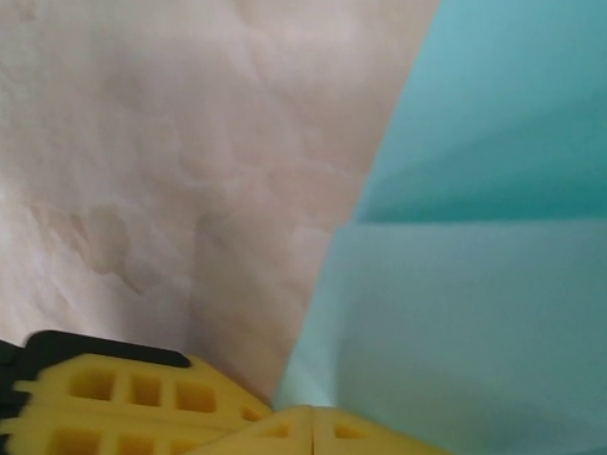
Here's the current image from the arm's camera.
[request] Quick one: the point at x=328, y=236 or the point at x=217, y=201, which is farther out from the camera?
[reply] I'd go with the point at x=217, y=201.
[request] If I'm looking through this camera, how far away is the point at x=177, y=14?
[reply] That's 4 in.
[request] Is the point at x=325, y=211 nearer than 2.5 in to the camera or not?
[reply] No.
